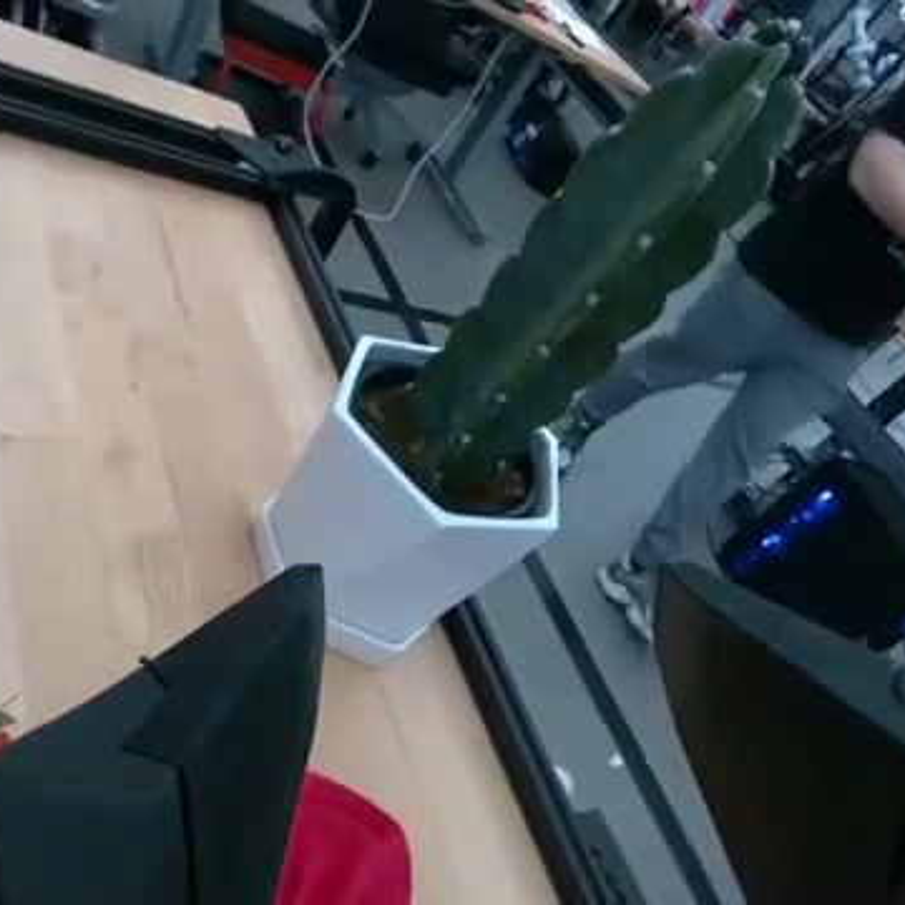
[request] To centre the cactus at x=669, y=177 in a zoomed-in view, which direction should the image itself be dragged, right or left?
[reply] left
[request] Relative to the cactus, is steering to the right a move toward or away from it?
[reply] toward
